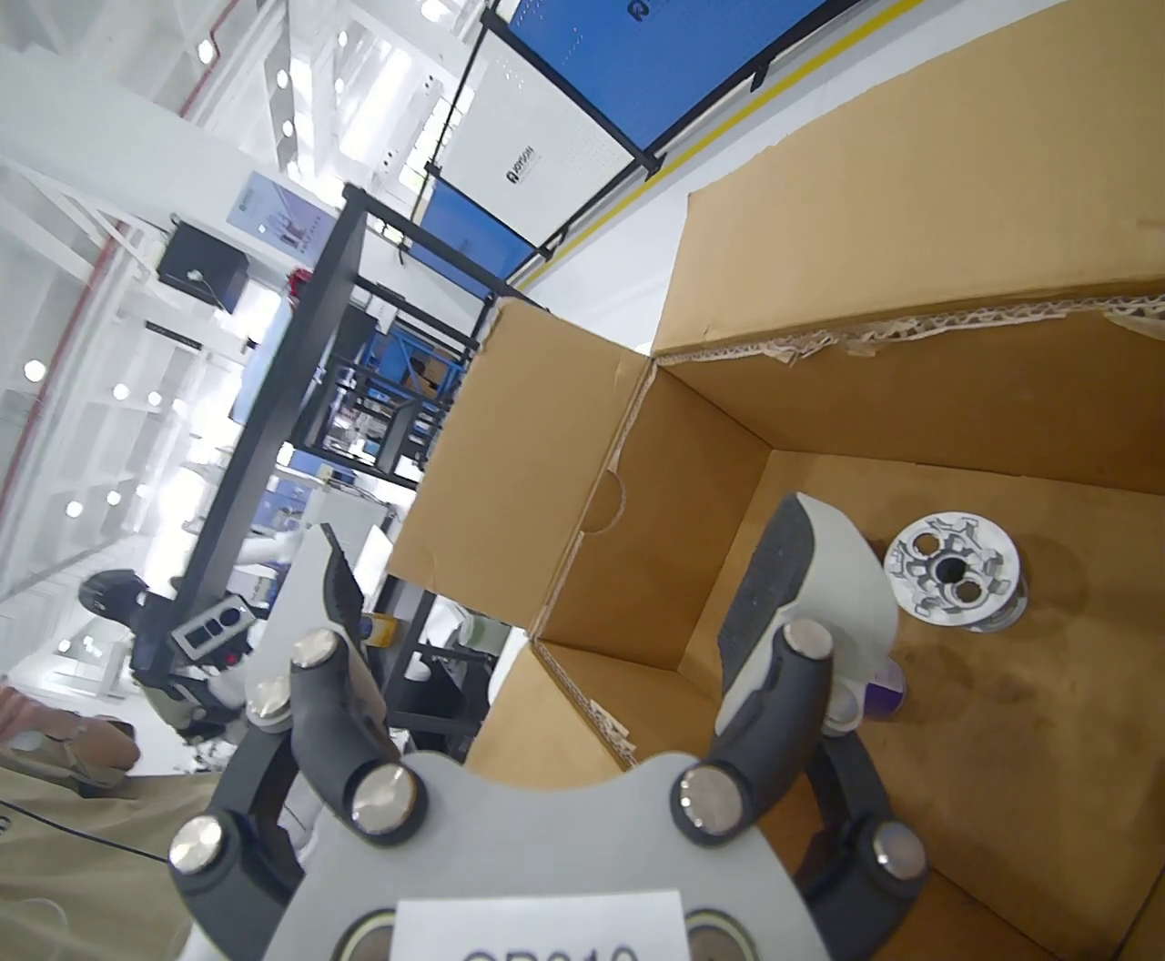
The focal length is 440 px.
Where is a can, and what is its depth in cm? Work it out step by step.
Location: (887, 692)
Opposite edges: (872, 720), (899, 666)
Span in the image = √((899 - 872)² + (720 - 666)²) = 60 px
Real span ≈ 3.6 cm
Distance from the camera = focal length × real span / span in the image = 440 × 3.6 / 60 = 26.4 cm
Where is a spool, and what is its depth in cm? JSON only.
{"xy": [956, 573], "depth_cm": 20.7}
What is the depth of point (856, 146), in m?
0.201
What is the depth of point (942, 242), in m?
0.161
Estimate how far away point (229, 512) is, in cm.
59.9
